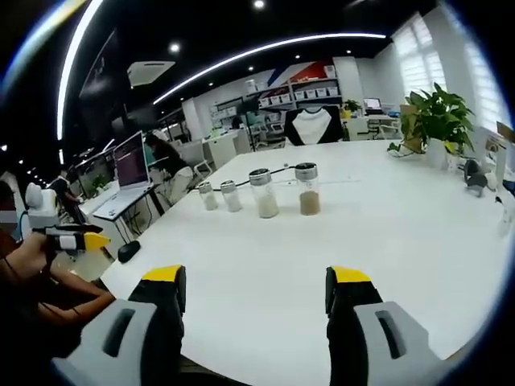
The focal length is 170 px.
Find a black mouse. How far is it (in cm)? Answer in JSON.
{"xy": [127, 251], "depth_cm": 40.4}
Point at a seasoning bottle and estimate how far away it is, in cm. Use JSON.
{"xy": [260, 178], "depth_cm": 41.3}
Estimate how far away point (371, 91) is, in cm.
334.2
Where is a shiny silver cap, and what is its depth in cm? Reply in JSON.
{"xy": [306, 172], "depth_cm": 37.7}
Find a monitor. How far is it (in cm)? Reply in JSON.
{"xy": [129, 154], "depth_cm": 64.7}
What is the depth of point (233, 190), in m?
0.508
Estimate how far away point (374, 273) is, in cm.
21.4
